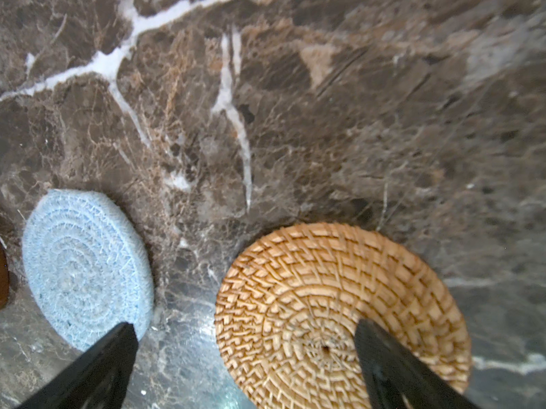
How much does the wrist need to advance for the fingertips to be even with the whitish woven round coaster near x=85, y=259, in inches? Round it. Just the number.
2
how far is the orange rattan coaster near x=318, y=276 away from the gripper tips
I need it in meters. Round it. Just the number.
0.04
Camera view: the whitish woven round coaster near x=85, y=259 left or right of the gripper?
left
